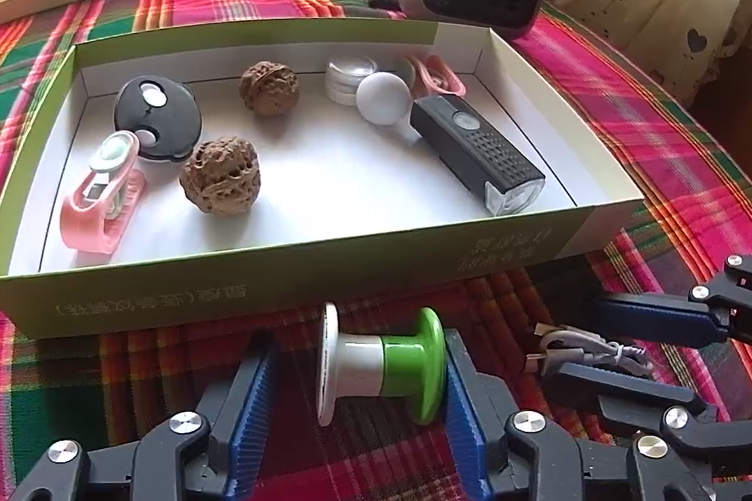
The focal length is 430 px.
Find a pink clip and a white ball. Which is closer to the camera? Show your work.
Pink clip: pixel (95, 212), depth ~ 12.2 cm
White ball: pixel (383, 99), depth ~ 19.3 cm
Comparison: 12.2 < 19.3
Closer: pink clip
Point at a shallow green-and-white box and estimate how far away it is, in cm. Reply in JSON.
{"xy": [356, 209], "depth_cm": 16.8}
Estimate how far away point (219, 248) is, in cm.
14.6
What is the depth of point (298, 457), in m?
0.11
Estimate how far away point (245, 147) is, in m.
0.15
